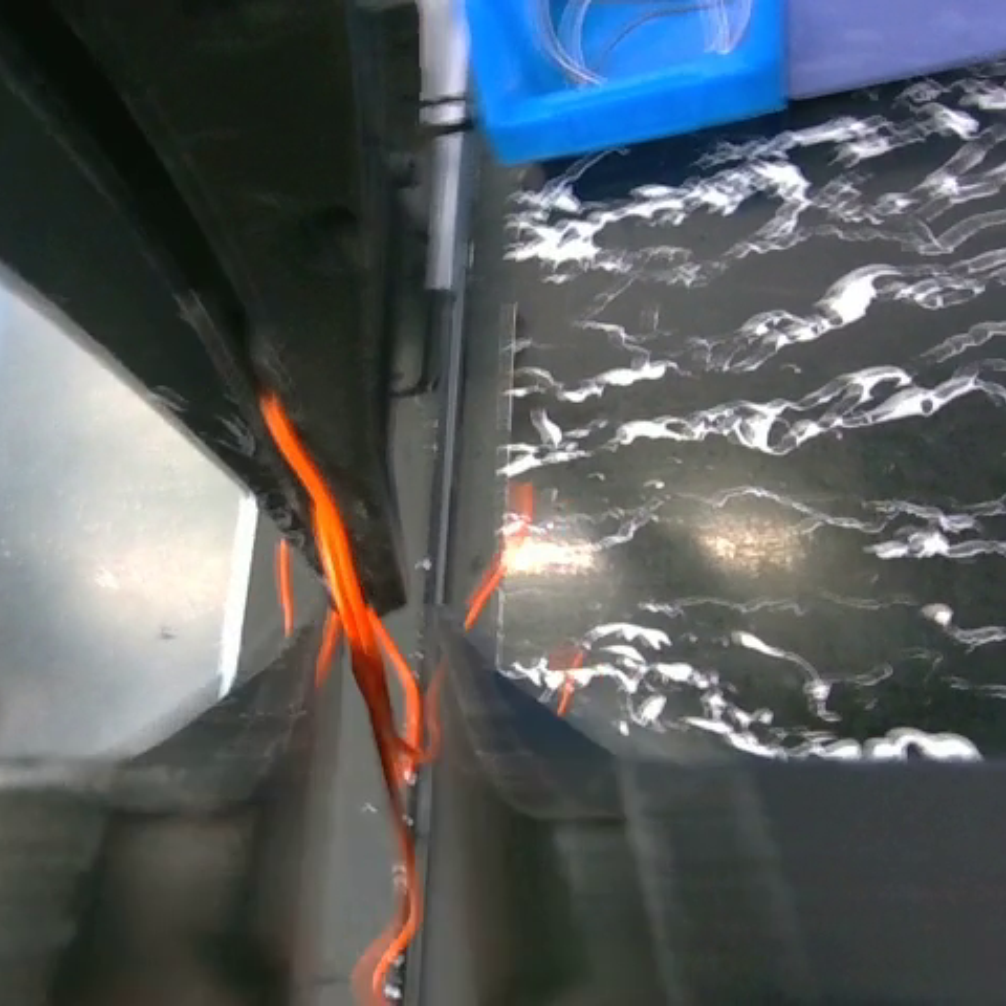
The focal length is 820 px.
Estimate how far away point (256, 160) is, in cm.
8.0
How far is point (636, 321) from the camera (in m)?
0.446
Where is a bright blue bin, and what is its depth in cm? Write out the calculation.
Location: (667, 89)
Edge pixels: (474, 81), (786, 81)
Apparent size = 786 - 474 = 312 px
True size ≈ 15.9 cm
Depth = focal length · true size / apparent size = 820 · 15.9 / 312 = 41.8 cm
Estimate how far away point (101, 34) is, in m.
0.068
